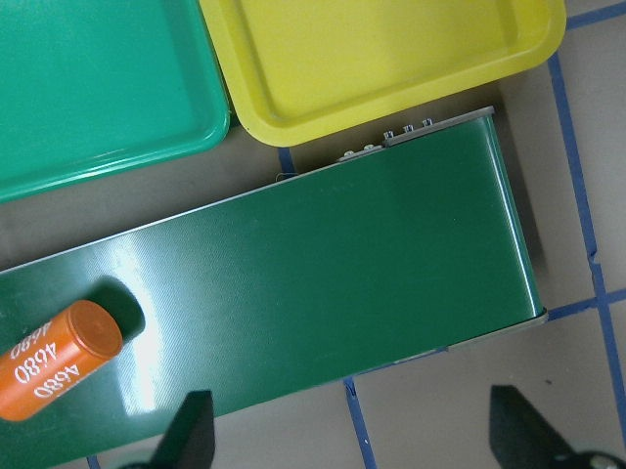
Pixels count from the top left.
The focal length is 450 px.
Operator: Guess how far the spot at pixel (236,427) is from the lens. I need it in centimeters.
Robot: 41.3
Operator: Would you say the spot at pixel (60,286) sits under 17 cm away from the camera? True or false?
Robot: false
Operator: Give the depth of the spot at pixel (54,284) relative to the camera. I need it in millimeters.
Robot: 327
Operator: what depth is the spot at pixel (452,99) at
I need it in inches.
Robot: 15.0
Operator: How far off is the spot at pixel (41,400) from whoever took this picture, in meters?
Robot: 0.315
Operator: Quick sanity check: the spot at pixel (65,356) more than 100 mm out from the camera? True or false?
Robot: true
